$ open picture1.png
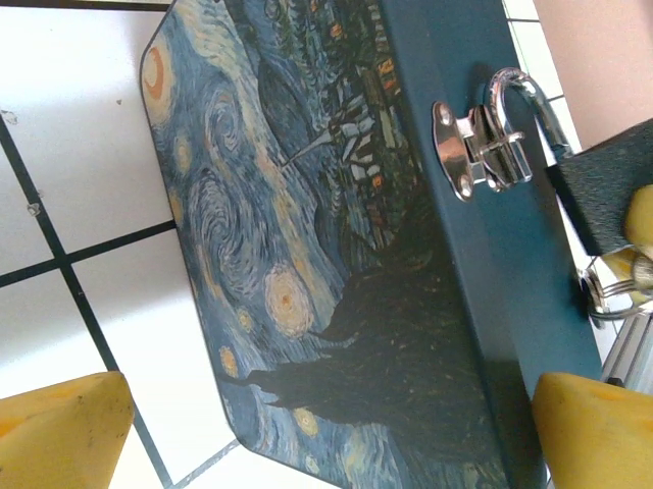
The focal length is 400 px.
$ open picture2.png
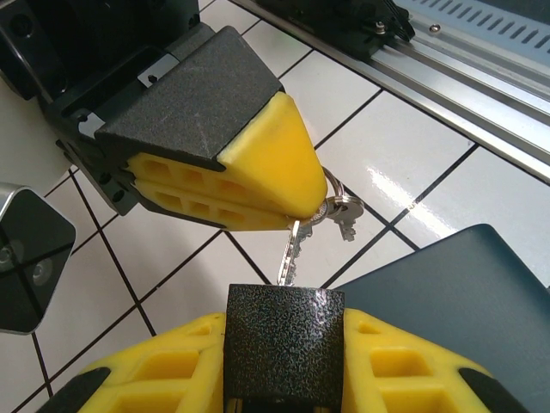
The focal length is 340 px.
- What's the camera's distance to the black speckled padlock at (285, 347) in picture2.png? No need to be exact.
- 3 inches.
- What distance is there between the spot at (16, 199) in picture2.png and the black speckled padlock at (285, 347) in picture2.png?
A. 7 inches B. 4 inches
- B
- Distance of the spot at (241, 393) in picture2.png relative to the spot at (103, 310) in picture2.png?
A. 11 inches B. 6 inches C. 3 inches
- A
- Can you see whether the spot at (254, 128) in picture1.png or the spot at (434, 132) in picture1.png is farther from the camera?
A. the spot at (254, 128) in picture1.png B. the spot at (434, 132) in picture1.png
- A
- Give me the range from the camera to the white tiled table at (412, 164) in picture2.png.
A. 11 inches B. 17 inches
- A
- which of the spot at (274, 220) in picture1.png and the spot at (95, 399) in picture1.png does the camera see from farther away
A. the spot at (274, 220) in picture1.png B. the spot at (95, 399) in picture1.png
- A
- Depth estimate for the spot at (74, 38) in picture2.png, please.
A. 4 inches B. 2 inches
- A
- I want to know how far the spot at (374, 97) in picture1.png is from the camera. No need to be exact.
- 3 inches.
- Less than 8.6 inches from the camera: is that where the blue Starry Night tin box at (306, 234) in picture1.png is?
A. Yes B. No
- A
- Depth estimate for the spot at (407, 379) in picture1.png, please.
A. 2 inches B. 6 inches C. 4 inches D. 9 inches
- C
